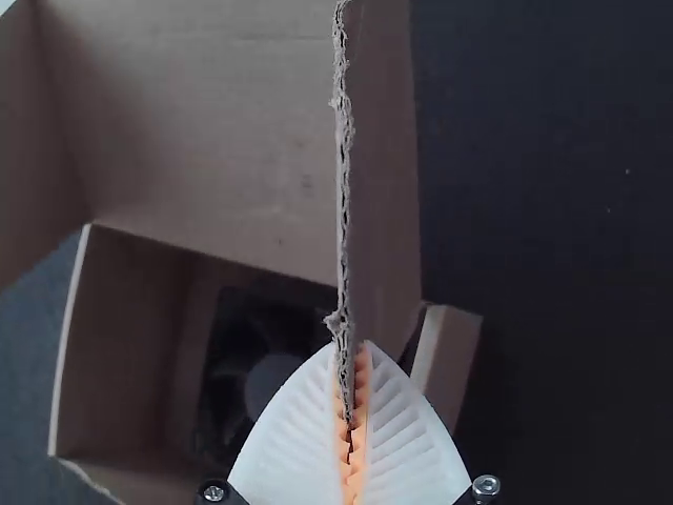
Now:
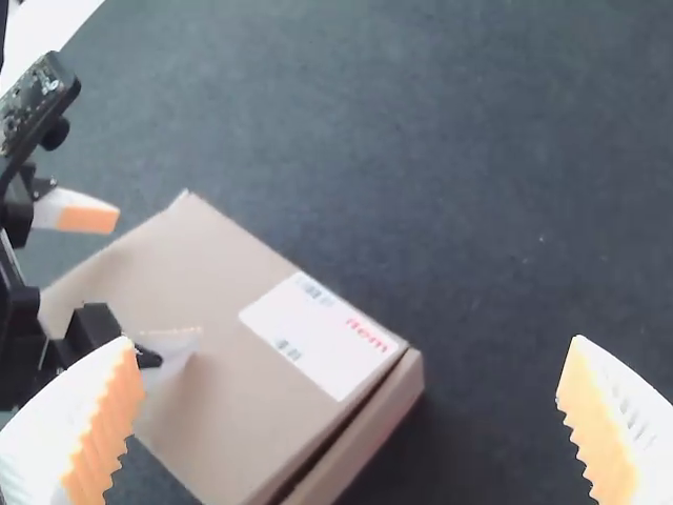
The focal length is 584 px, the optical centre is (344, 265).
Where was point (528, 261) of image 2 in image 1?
[614, 209]
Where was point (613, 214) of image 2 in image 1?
out of view
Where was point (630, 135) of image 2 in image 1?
out of view
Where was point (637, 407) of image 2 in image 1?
on the gripper
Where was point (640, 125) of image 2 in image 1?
out of view
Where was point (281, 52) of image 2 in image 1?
out of view
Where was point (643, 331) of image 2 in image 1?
out of view
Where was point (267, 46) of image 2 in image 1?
out of view
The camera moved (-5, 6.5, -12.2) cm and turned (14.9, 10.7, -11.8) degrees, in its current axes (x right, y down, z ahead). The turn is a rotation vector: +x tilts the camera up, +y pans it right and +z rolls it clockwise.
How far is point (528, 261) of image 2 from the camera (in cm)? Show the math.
Match in image 1: (614, 209)
Lens distortion: too large to triangulate
Depth by eye ≈ 38.6 cm
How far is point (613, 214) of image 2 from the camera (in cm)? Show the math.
Match in image 1: out of view, so can't triangulate
Depth by eye ≈ 39.1 cm
